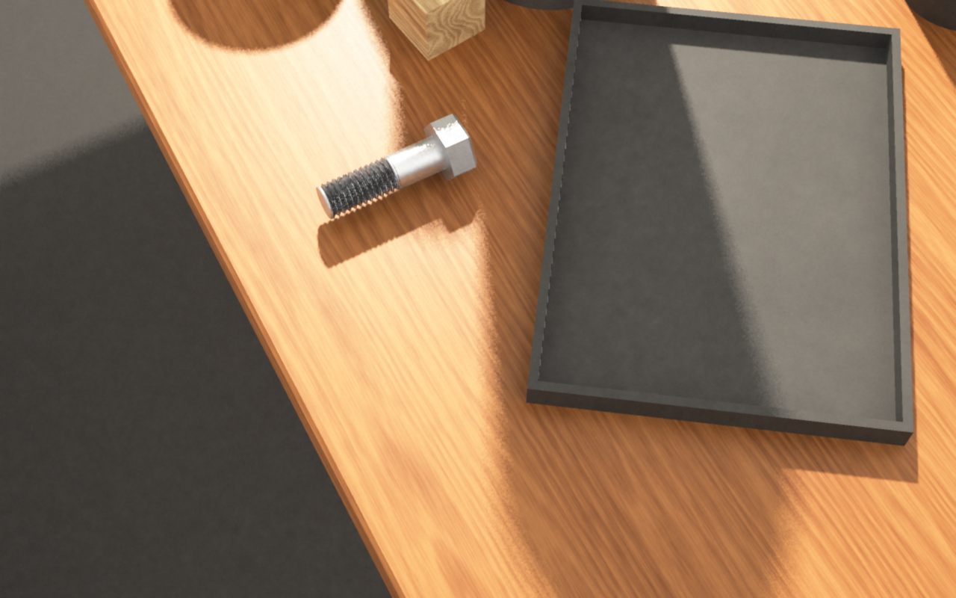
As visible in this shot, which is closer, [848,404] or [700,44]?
[848,404]

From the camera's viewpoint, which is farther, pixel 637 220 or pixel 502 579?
pixel 637 220

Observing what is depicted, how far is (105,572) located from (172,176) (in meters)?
0.46

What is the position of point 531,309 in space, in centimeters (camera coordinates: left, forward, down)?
(-2.2, 56.7, 0.4)

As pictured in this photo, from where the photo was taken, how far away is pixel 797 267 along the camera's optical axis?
0.57 meters

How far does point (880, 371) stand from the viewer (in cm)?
54.9

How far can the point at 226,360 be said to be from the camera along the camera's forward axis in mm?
1415

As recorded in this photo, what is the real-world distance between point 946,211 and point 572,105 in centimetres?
16.9

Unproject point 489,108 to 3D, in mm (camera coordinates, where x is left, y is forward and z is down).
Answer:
(-5, 619, -86)

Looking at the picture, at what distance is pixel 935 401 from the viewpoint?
54.6cm

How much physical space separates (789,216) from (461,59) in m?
0.17

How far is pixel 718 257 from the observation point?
576 millimetres

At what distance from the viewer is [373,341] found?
560 mm

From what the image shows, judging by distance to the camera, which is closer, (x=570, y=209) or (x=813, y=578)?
(x=813, y=578)

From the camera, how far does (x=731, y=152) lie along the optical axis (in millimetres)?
603

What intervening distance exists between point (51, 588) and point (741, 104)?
93.2 centimetres

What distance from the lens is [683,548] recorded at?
1.693ft
